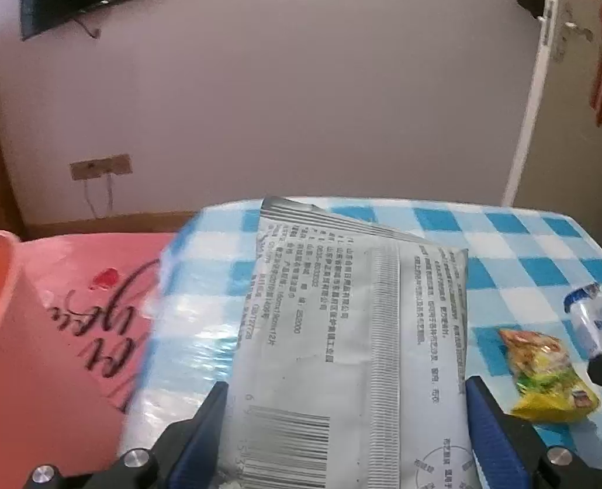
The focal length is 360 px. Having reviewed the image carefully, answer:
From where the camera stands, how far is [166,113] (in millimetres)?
1340

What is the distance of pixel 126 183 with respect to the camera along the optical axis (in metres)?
1.509

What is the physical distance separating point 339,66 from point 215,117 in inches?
20.18

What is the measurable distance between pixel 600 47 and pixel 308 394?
1416mm

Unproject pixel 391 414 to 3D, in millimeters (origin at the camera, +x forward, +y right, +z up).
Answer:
(96, 26, -50)

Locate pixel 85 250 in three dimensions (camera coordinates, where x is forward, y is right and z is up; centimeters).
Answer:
(59.9, -41.4, 0.1)

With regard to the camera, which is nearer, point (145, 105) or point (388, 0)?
point (388, 0)

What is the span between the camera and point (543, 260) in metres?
0.384

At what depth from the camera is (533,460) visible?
0.058 metres

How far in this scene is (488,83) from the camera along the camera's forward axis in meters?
1.217

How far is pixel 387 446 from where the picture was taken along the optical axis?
89mm

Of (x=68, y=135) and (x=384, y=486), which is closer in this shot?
(x=384, y=486)

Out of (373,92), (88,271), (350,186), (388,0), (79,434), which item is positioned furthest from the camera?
(350,186)

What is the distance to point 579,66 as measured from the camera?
2.634ft

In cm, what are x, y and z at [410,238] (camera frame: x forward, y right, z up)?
(15.2, 4.7, 0.3)

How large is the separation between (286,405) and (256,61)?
136.4 cm

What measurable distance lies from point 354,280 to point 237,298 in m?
0.228

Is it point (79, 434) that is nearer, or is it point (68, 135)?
point (79, 434)

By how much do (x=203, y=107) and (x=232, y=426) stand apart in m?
1.426

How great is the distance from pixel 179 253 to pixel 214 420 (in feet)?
1.119

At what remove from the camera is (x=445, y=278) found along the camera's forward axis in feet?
0.432

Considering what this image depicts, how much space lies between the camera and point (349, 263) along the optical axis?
0.438ft

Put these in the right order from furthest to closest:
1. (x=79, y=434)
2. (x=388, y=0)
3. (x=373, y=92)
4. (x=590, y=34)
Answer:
1. (x=373, y=92)
2. (x=388, y=0)
3. (x=590, y=34)
4. (x=79, y=434)
